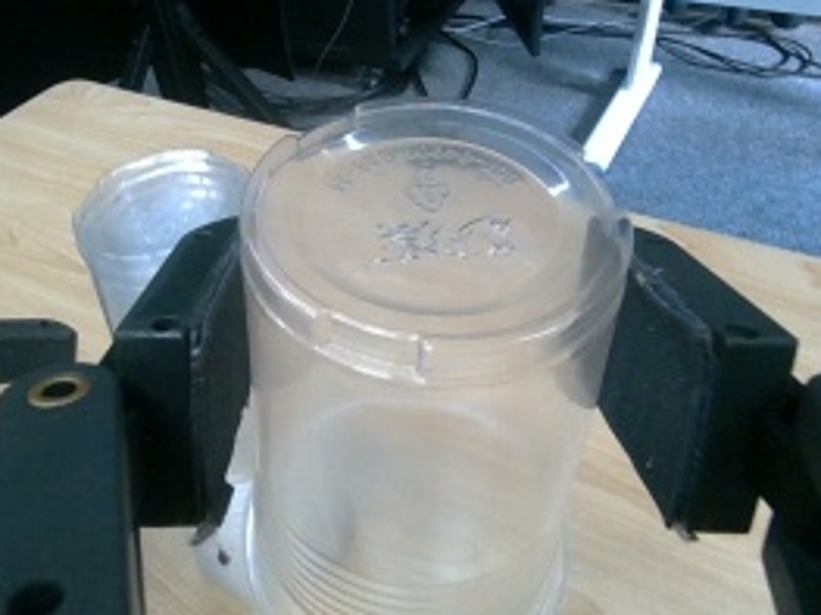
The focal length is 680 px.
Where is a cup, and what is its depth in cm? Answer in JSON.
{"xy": [170, 191], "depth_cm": 18.6}
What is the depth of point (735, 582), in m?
0.268
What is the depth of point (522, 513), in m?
0.090
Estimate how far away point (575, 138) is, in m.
1.565
